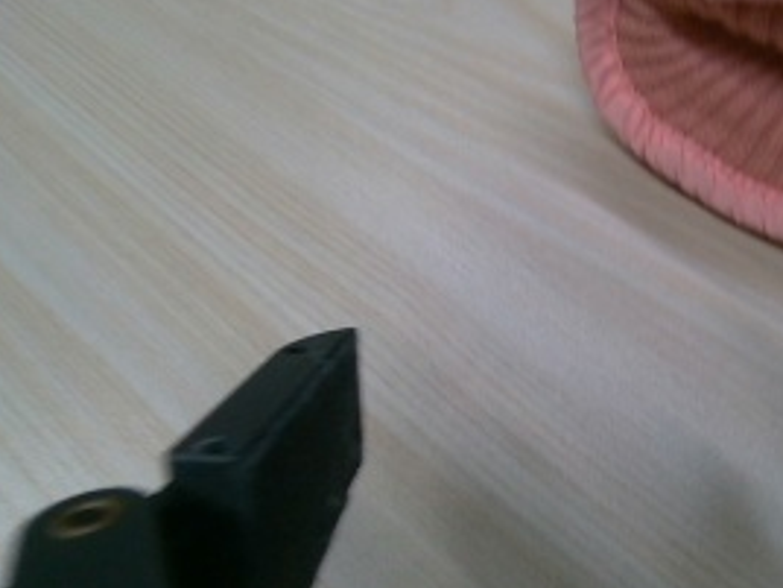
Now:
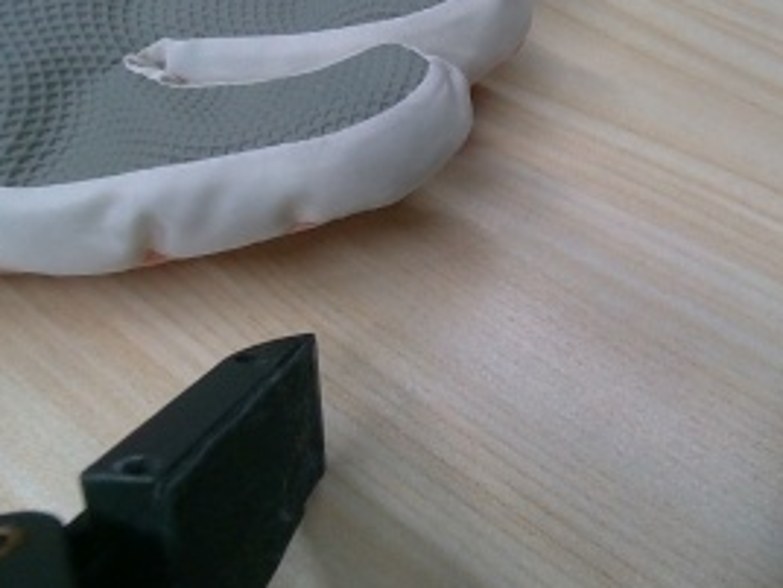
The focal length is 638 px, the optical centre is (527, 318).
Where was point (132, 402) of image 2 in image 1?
hidden
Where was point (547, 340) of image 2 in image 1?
[687, 405]
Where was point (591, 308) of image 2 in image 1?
[724, 378]
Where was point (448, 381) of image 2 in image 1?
[602, 437]
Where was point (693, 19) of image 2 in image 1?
out of view
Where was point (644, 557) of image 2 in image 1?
out of view
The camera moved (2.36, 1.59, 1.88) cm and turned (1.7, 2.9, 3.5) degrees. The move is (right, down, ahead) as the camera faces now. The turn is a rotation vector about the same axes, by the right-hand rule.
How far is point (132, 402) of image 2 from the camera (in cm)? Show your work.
In image 1: hidden, so can't triangulate
Estimated depth ≈ 10.6 cm
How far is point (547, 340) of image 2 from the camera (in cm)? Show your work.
In image 1: (687, 405)
Lens distortion: small
Without the rotation = (687, 405) rotated by (-1.7, -2.9, -3.5) degrees = (659, 414)
Shift in x = 659 - 547 = 112 px
Pixels from centre = 659 - 527 = 132 px
Depth = (focal length * move right - pixels from centre * move ahead) / shift = (638 * 2.36 - 132 * 1.88) / 112 = (1505.68 - 248.16) / 112 = 1257.52 / 112 = 11.2 cm
